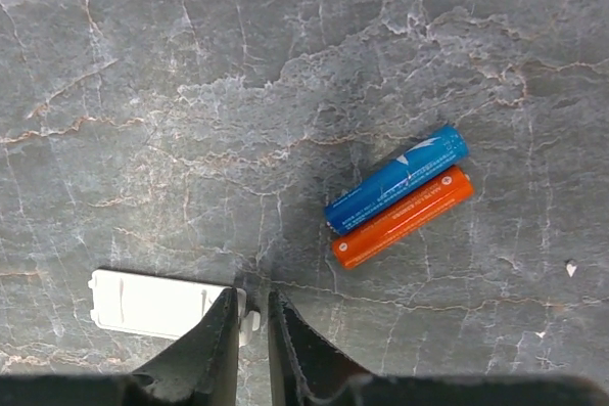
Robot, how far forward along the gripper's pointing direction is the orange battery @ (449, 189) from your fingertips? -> 8 millimetres
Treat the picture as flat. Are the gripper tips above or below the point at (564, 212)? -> below
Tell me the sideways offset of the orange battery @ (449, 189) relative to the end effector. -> right 55 millimetres
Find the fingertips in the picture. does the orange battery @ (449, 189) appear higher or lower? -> higher
